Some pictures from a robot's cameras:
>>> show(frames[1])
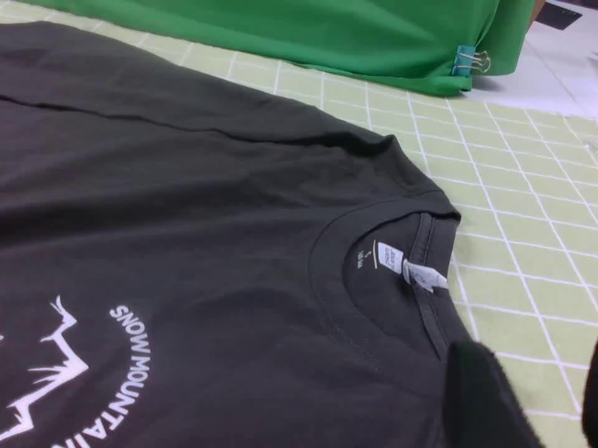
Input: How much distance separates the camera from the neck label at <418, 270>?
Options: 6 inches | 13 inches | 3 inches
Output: 13 inches
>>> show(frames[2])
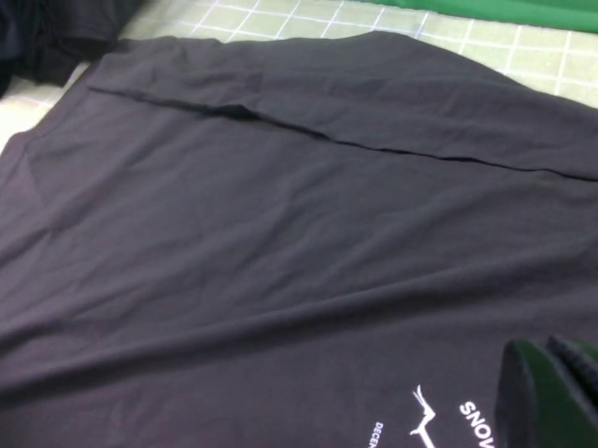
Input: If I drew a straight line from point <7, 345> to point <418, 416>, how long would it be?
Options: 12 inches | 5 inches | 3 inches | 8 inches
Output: 12 inches
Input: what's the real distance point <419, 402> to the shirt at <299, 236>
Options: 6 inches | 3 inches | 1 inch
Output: 6 inches
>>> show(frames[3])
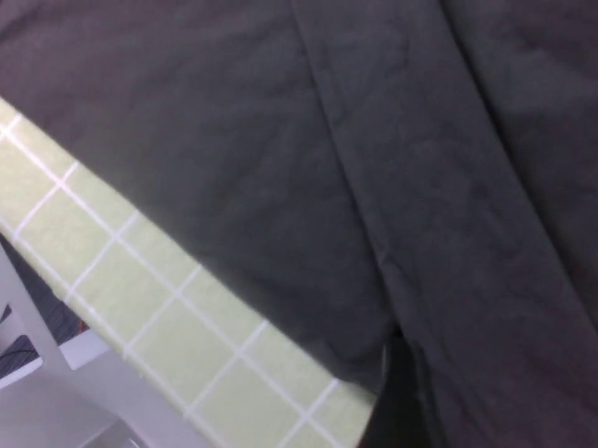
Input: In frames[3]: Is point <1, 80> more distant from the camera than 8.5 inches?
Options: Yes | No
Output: Yes
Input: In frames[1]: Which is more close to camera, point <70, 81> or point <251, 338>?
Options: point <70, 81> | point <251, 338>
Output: point <251, 338>
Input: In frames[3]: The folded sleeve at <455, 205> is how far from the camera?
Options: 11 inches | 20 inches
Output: 11 inches
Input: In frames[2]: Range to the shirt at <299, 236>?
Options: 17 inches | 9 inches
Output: 17 inches
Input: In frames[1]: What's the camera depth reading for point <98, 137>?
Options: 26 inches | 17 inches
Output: 17 inches
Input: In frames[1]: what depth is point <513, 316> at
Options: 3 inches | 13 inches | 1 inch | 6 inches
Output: 13 inches
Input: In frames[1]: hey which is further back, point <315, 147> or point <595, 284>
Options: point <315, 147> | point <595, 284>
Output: point <315, 147>
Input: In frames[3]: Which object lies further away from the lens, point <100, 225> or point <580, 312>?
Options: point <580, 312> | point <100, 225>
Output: point <100, 225>
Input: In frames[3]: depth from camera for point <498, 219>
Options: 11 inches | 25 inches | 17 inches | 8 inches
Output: 11 inches
